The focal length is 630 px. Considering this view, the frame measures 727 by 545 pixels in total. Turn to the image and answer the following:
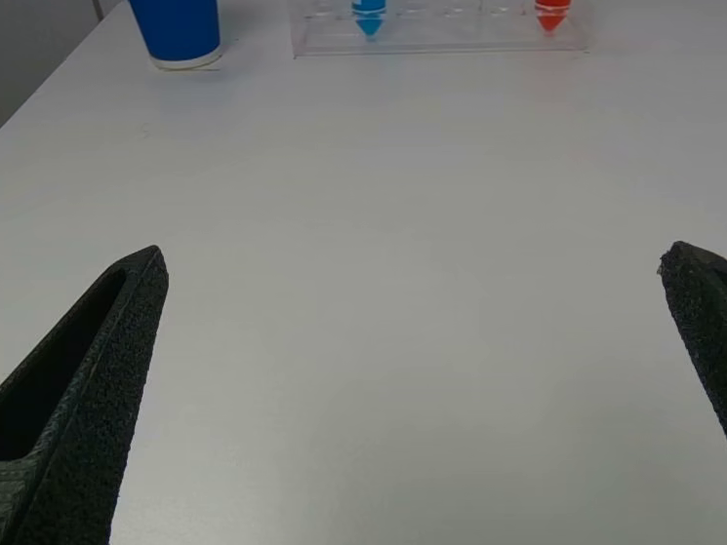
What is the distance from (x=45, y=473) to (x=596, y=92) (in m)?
0.453

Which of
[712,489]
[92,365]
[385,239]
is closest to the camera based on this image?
[92,365]

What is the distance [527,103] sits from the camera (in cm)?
43.7

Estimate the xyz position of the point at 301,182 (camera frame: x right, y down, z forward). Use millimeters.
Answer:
(-37, -53, 378)

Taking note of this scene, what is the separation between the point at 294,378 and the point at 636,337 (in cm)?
15.1

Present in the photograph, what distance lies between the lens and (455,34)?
0.514 meters

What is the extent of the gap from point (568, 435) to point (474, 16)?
379mm

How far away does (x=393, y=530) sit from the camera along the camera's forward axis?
0.216 m

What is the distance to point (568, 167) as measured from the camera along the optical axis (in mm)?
376

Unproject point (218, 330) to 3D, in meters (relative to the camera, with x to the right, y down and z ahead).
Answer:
(-0.067, 0.027, 0.291)

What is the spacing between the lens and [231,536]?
0.217 meters

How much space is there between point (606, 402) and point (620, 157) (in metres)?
0.190

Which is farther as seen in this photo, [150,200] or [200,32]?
[200,32]

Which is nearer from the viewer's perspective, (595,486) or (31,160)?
(595,486)

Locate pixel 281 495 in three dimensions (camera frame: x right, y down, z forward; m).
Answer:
(-0.030, 0.081, 0.228)

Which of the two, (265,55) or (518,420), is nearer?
(518,420)

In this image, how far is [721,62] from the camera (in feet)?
1.556

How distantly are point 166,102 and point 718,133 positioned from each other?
0.380 metres

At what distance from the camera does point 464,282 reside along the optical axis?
1.004 feet

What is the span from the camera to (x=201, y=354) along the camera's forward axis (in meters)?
0.281

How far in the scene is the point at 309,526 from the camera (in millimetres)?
218

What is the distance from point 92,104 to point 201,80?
0.271ft

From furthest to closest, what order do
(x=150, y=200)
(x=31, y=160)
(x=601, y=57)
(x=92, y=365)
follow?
(x=601, y=57)
(x=31, y=160)
(x=150, y=200)
(x=92, y=365)
